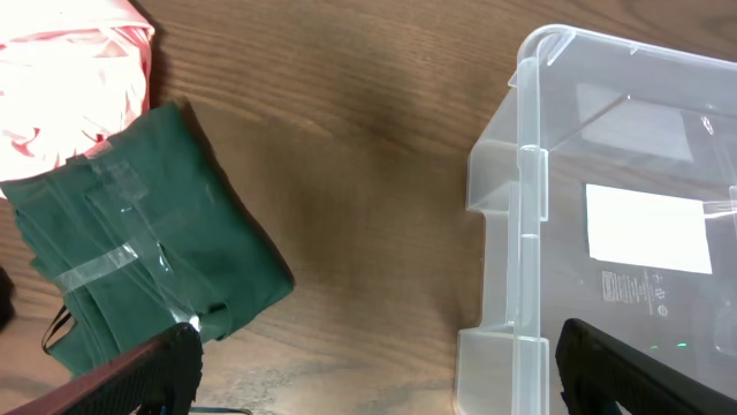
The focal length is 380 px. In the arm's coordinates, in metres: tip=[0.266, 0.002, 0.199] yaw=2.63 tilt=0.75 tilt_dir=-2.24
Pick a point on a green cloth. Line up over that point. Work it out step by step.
Green cloth: at (139, 196)
Where the gripper would land: (329, 325)
Gap right in the picture: about -0.135 m
Gap up in the picture: about 0.083 m
Picture right, in the arm's axes = (cos(yaw), sin(yaw)) = (cos(2.63), sin(2.63)) = (-0.872, 0.490)
Picture up, in the arm's axes = (-sin(yaw), cos(yaw)) = (-0.490, -0.872)
Move = gap right * picture right + gap up * picture up = -0.135 * (-0.872, 0.490) + 0.083 * (-0.490, -0.872) = (0.077, -0.139) m
Goal = tip + move = (0.266, 0.002) + (0.077, -0.139) = (0.343, -0.137) m
Distance to move = sqrt(0.077^2 + (-0.139)^2) = 0.159 m
Lined up to begin with (within 0.02 m)? 0.159 >= 0.02, so no
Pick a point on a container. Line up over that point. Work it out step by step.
Container: at (613, 126)
Where the gripper would land: (329, 325)
Gap right in the picture: about 0.226 m
Gap up in the picture: about 0.161 m
Picture right, in the arm's axes = (cos(yaw), sin(yaw)) = (cos(2.63), sin(2.63)) = (-0.872, 0.490)
Picture up, in the arm's axes = (-sin(yaw), cos(yaw)) = (-0.490, -0.872)
Move = gap right * picture right + gap up * picture up = 0.226 * (-0.872, 0.490) + 0.161 * (-0.490, -0.872) = (-0.276, -0.030) m
Goal = tip + move = (0.266, 0.002) + (-0.276, -0.030) = (-0.010, -0.028) m
Distance to move = sqrt((-0.276)^2 + (-0.030)^2) = 0.278 m
Lined up to begin with (within 0.02 m)? 0.278 >= 0.02, so no
